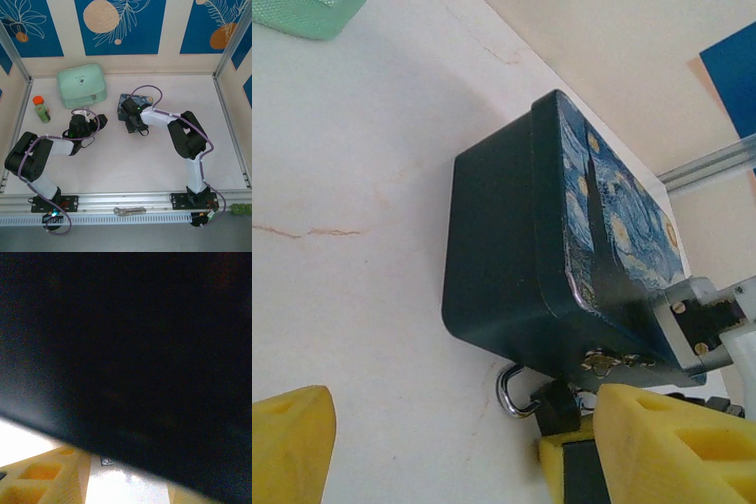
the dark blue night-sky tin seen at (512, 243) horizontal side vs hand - right
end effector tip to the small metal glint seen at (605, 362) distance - 15 centimeters
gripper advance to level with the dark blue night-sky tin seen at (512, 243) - 11 centimeters
